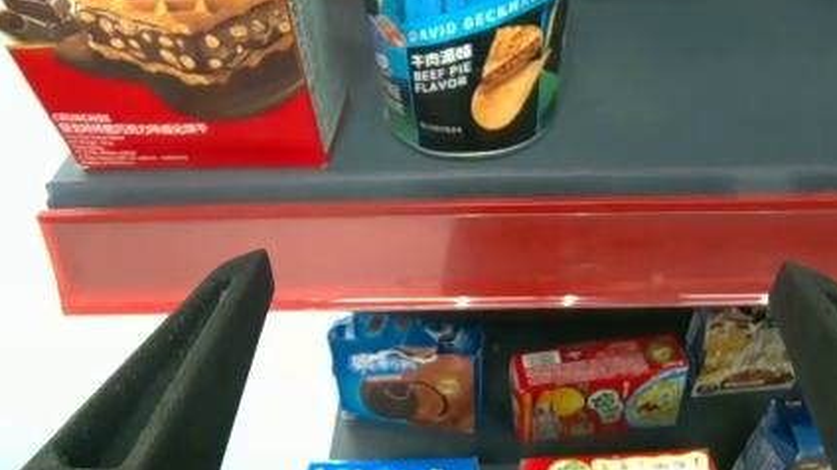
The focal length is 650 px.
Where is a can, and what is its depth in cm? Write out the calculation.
Pixel: (468, 42)
Edges: (376, 54), (557, 54)
Span in the image = 557 - 376 = 181 px
Actual span ≈ 5.9 cm
Distance = focal length × actual span / span in the image = 650 × 5.9 / 181 = 21.2 cm
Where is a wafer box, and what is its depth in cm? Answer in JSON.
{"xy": [176, 52], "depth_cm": 19.5}
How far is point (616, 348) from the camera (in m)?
0.54
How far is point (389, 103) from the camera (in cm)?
22.6
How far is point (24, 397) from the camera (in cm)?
129.7
